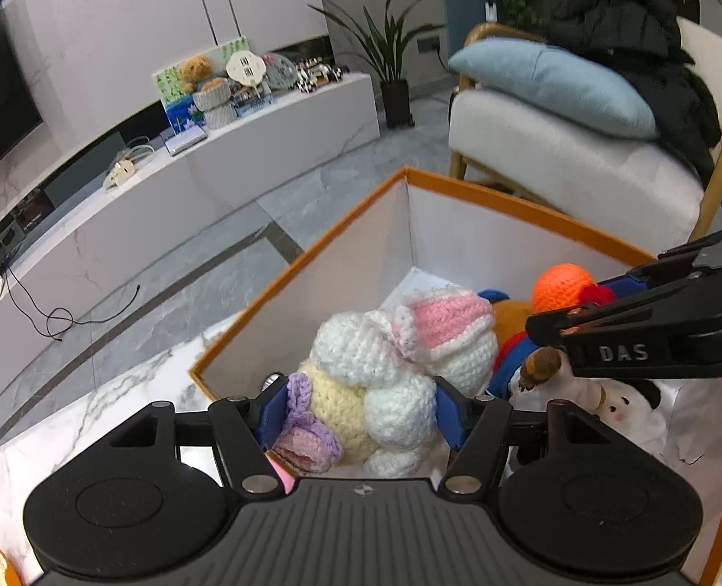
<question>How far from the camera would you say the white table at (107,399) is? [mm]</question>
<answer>291 mm.</answer>
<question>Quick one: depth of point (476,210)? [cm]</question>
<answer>23.6 cm.</answer>
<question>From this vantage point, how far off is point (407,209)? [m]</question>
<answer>0.277 m.</answer>
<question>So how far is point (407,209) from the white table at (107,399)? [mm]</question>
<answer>365 mm.</answer>
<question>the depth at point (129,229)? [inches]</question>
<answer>38.8 in.</answer>
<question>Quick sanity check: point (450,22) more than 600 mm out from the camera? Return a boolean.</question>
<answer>True</answer>
